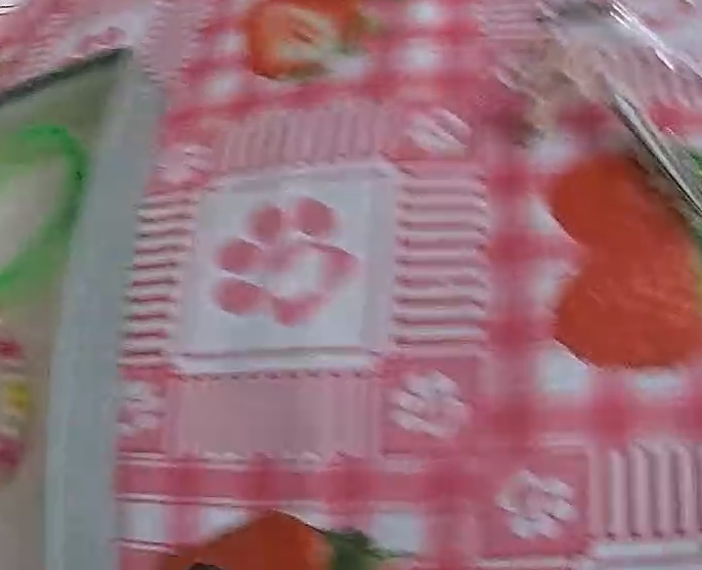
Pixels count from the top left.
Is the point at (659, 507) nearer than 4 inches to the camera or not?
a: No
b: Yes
a
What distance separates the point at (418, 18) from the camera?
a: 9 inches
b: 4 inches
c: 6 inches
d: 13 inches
a
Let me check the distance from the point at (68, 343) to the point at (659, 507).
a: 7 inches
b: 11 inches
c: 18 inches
a
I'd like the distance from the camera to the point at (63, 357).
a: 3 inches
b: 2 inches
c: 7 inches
c
